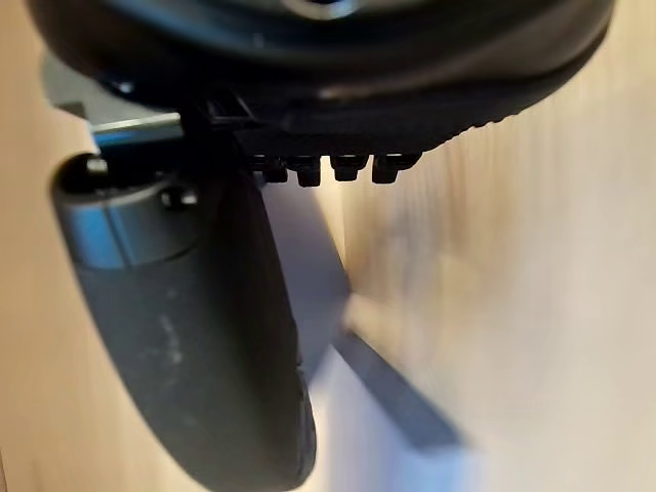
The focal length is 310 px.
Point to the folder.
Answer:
[319,268]

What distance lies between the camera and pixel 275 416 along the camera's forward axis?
0.08m

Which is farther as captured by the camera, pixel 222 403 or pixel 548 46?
pixel 222 403

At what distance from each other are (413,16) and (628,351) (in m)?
0.13

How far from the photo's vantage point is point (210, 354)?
0.06m

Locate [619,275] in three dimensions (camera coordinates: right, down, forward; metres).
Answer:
(0.099, 0.009, 0.106)

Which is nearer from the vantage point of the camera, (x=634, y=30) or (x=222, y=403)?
(x=222, y=403)

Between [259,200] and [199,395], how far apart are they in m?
0.04

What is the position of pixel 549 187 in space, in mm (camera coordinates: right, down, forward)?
(83, -23, 119)

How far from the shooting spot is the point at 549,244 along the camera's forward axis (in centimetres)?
12.3

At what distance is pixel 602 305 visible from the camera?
0.11 metres

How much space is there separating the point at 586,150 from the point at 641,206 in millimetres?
25

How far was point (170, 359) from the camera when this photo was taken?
0.195 feet

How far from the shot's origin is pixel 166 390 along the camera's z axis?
6.4 cm

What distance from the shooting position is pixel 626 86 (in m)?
0.10

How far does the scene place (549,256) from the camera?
4.86 inches

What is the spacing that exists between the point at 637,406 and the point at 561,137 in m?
0.10

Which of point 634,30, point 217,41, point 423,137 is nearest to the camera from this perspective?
point 217,41
